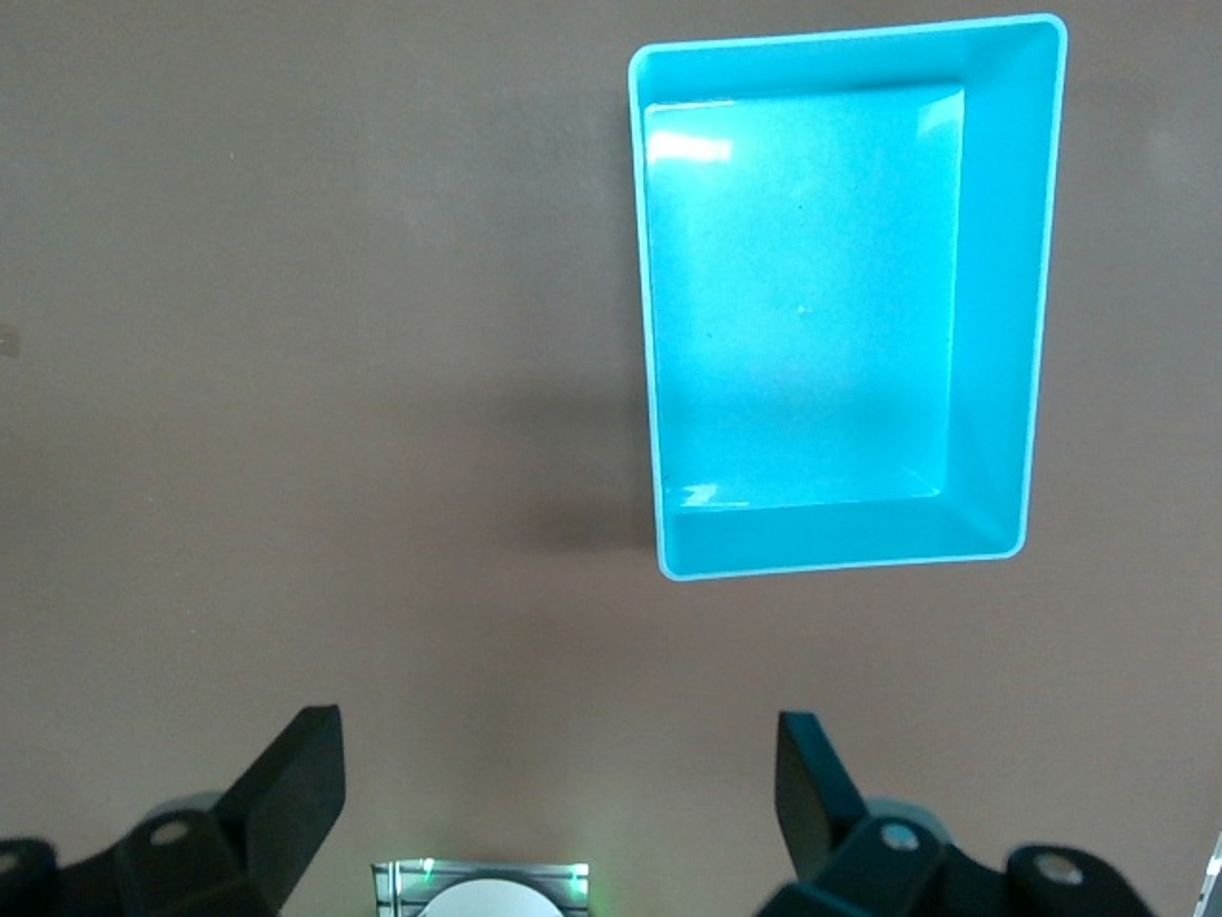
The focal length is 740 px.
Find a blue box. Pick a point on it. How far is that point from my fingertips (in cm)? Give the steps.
Where the fingertips would meet: pixel (567, 730), depth ≈ 16.4 cm
Blue box: pixel (846, 186), depth ≈ 51.3 cm
Forward = object depth - fingertip depth = 51.3 - 16.4 = 34.9 cm
Right of the fingertips ≈ 17.2 cm
Down from the fingertips ≈ -25.2 cm
Straight-line distance = sqrt(forward^2 + right^2 + down^2) = sqrt(34.9^2 + 17.2^2 + (-25.2)^2) = 46.4 cm
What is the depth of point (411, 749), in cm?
63.3
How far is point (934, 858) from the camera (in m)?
0.100
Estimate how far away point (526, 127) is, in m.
0.502
